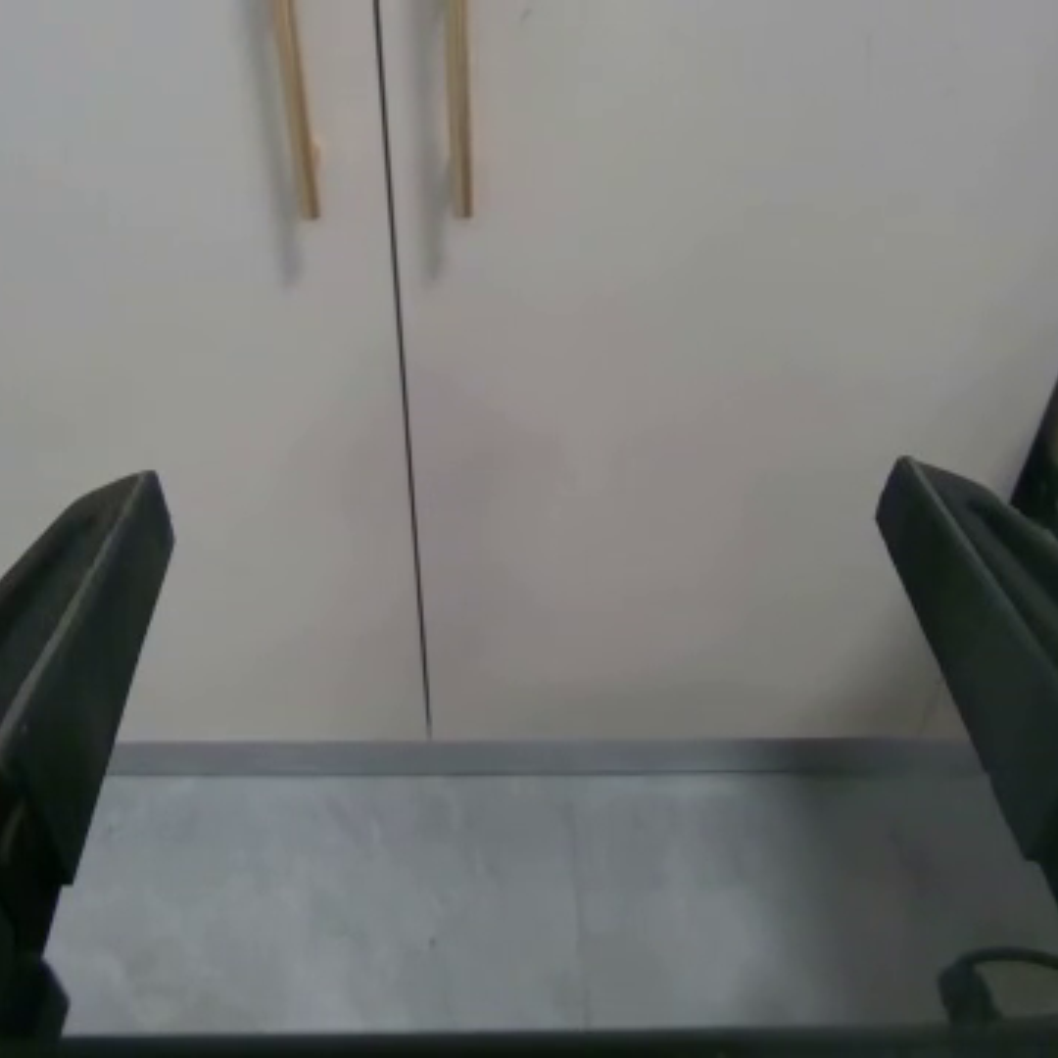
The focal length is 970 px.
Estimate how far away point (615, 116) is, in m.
0.487
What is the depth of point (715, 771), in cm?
88.0
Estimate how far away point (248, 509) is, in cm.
64.6
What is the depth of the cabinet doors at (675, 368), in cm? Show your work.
True size ≈ 38.8 cm
Endpoints: (407, 368), (1056, 368)
Size in pixels = 1056 − 407 = 649 px
Depth = focal length × true size / size in pixels = 970 × 38.8 / 649 = 58.0 cm
